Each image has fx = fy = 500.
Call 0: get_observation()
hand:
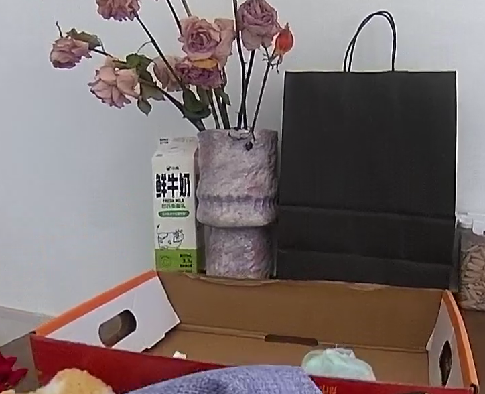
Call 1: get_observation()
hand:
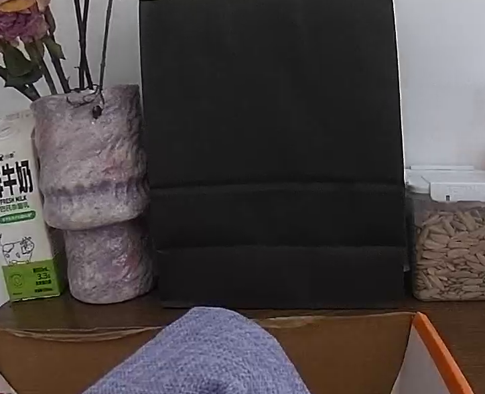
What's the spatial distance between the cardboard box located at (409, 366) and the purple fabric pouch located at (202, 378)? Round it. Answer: About 20 centimetres
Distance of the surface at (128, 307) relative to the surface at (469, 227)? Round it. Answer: About 38 centimetres
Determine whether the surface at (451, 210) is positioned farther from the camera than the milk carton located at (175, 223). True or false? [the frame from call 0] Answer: False
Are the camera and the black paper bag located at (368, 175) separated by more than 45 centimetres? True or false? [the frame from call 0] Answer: True
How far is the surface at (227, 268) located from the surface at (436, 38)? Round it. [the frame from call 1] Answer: About 36 centimetres
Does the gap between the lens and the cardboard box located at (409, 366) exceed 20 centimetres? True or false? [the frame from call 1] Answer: True
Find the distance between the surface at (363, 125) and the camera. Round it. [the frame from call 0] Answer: About 69 centimetres
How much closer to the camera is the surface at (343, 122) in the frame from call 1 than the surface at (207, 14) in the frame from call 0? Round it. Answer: 42 centimetres
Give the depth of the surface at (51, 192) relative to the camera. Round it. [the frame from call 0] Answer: About 106 centimetres
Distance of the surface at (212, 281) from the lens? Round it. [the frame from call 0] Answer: About 56 centimetres
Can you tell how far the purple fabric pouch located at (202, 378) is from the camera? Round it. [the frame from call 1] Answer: About 16 centimetres
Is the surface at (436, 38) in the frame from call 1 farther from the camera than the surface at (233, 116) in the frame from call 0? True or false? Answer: False
